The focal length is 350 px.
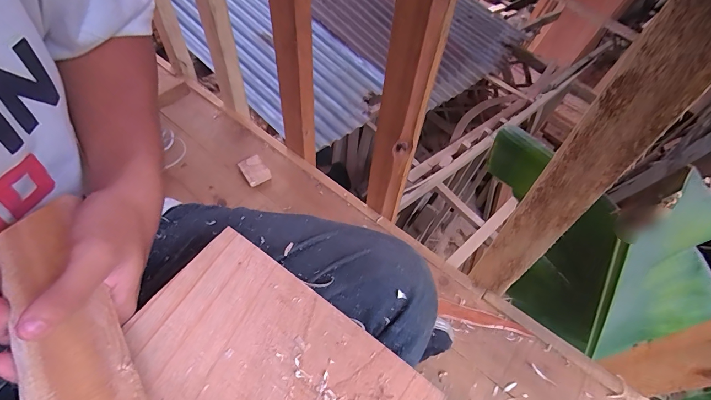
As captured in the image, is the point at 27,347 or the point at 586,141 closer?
the point at 27,347

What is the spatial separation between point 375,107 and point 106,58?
5.235 feet

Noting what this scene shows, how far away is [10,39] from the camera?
20.2cm

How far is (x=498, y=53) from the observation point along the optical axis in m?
2.424

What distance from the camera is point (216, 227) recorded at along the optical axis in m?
0.361

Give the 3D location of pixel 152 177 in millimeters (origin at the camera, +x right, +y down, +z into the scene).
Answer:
(-153, -17, 266)

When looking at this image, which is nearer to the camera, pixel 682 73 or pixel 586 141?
pixel 682 73

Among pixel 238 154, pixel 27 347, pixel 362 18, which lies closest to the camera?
pixel 27 347

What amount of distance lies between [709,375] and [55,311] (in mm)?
558

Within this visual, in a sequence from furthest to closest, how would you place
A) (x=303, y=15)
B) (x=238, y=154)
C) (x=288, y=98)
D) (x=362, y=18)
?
(x=362, y=18) > (x=238, y=154) > (x=288, y=98) > (x=303, y=15)

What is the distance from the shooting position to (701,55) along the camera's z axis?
22.7 centimetres

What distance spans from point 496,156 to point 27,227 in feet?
2.431

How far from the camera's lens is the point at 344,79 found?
75.55 inches

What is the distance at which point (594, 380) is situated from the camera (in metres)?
0.448

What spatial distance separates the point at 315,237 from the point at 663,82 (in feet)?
0.942

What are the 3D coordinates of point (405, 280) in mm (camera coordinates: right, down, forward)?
(41, 65, 286)

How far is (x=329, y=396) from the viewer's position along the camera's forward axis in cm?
23.2

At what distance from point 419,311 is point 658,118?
232 mm

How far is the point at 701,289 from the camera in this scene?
2.623 ft

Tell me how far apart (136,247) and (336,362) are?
154 mm

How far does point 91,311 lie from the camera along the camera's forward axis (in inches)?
8.16

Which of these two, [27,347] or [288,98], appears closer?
[27,347]

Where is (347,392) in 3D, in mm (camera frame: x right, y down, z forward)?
(-5, 129, 236)
